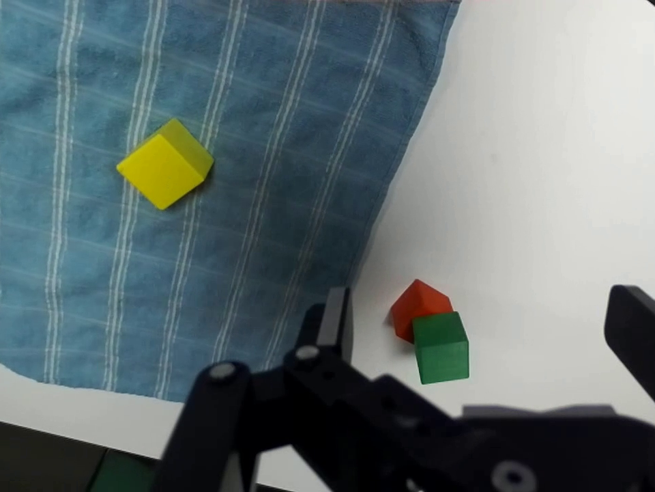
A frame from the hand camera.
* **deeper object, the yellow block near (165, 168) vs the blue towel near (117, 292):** the blue towel
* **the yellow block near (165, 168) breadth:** 2.5 inches
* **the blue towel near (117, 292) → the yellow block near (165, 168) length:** 7.3 inches
